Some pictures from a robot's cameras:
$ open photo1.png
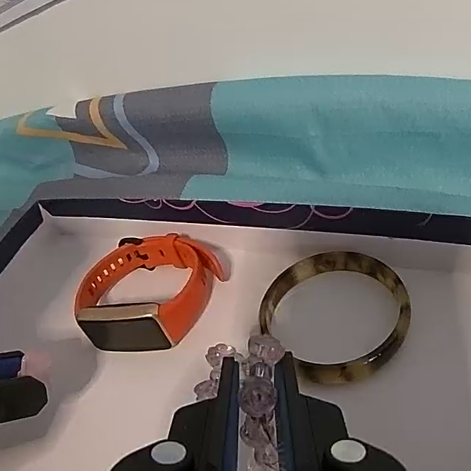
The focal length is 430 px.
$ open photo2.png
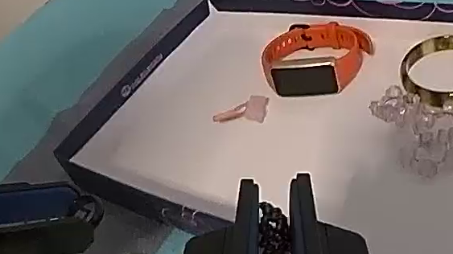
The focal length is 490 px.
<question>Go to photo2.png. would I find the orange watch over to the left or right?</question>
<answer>Right.</answer>
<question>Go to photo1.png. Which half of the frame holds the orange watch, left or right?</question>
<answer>Left.</answer>
